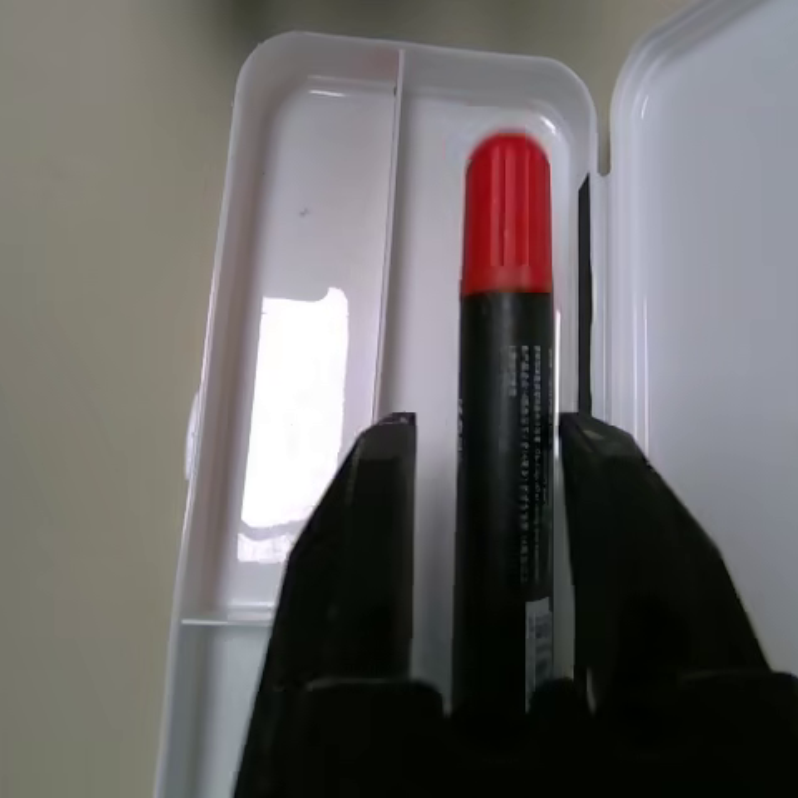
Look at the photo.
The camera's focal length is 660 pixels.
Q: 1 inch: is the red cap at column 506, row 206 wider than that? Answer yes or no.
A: no
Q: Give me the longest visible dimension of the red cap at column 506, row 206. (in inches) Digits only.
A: 1.1
